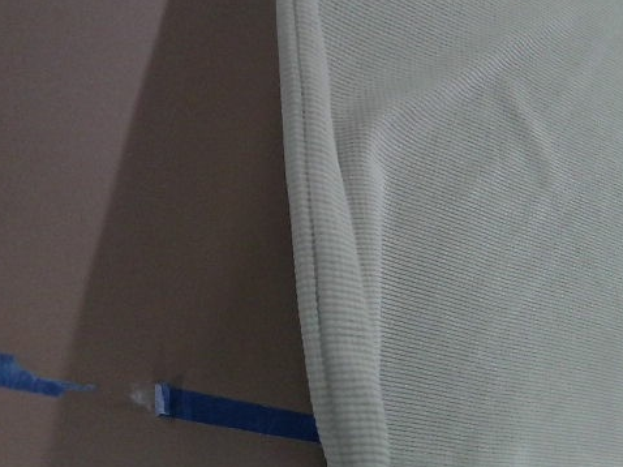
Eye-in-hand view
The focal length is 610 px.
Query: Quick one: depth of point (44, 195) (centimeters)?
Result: 20 centimeters
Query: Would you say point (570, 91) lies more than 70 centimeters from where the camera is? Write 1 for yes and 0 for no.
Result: 0
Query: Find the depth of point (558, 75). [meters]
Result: 0.30 meters
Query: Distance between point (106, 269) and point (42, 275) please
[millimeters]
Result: 20 millimeters
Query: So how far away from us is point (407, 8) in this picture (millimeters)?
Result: 260 millimeters
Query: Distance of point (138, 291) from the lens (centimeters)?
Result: 21 centimeters
